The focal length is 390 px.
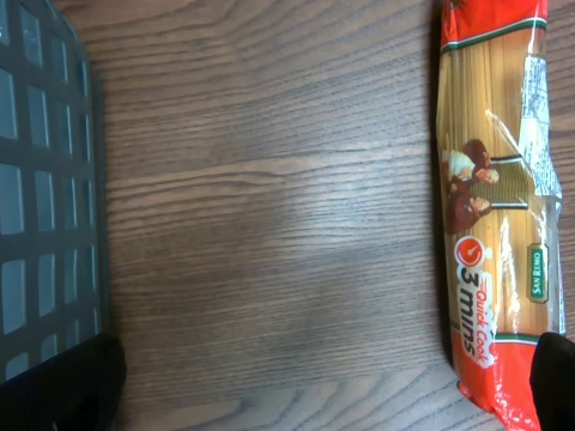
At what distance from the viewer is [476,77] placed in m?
0.220

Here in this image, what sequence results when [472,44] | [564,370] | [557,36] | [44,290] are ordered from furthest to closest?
[557,36], [472,44], [44,290], [564,370]

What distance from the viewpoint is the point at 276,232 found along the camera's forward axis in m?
0.268

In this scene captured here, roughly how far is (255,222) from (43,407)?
0.668 ft

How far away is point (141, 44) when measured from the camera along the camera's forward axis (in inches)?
10.62

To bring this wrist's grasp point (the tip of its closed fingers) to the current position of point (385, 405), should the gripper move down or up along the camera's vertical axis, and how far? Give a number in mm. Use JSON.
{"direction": "down", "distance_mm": 100}

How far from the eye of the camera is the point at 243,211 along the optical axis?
26.9 centimetres

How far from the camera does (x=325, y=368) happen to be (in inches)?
10.57

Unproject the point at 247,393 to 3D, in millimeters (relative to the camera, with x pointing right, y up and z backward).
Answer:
(-27, -123, -271)

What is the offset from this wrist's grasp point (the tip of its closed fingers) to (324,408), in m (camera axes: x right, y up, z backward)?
(0.018, -0.101, -0.174)

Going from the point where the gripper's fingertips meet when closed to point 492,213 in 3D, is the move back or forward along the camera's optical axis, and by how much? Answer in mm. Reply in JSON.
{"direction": "forward", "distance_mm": 121}

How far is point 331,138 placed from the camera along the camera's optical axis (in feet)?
0.873

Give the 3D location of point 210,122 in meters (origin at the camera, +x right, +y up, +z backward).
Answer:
(-0.052, 0.063, -0.269)

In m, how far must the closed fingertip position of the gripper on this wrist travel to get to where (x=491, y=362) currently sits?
0.165

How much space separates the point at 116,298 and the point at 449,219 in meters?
0.228

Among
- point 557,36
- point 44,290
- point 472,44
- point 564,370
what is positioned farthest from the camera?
point 557,36

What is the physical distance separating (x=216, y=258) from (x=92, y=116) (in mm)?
116

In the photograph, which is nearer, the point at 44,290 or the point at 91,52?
the point at 44,290

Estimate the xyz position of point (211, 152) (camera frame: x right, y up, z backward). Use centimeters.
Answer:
(-5.1, 4.3, -26.9)

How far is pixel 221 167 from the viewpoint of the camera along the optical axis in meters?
0.269

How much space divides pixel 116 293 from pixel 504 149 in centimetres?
26.2

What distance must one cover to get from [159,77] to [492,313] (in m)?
0.258

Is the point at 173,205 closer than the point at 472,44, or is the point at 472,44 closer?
the point at 472,44

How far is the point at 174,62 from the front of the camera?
269mm

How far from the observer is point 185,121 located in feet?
0.884

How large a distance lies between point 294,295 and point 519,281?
0.140m

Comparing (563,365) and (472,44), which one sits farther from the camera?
(472,44)
